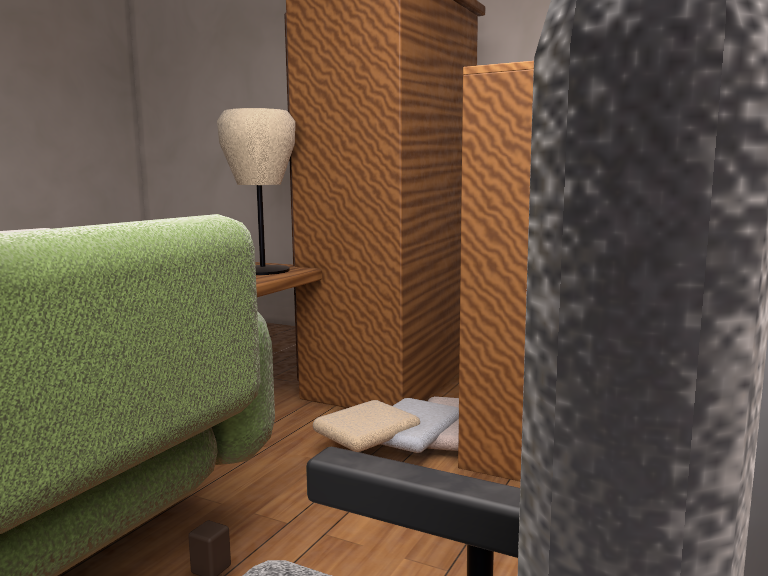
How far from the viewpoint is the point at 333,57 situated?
259.9cm

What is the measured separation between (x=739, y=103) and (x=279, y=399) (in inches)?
116.40

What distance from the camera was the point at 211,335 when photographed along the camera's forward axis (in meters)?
1.400

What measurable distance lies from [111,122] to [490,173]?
3536mm

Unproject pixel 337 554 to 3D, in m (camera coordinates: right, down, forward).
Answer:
(-0.129, 0.742, 1.762)

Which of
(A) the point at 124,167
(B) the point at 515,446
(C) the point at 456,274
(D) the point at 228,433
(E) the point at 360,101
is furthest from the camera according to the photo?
(A) the point at 124,167

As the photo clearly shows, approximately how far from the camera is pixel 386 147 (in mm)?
2555

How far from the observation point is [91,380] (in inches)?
44.58

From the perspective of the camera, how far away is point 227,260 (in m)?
1.428

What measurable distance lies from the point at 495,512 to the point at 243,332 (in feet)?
3.045

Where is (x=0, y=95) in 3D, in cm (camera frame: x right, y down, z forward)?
(-233.9, -117.4, 386.2)

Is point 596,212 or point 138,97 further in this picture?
point 138,97

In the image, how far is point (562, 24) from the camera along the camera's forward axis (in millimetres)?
146

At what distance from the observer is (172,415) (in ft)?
4.310

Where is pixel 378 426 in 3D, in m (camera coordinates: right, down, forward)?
(-0.020, 0.502, 2.294)

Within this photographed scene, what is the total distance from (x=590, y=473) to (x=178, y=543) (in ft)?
6.287

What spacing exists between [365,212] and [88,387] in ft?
5.445

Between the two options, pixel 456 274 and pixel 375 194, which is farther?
pixel 456 274

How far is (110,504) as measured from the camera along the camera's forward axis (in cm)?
134.4

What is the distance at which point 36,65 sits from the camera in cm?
405.0

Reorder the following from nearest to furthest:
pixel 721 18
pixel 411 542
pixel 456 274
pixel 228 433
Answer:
pixel 721 18 → pixel 228 433 → pixel 411 542 → pixel 456 274

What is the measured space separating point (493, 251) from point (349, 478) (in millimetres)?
1396

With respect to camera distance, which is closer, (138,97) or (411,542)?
(411,542)
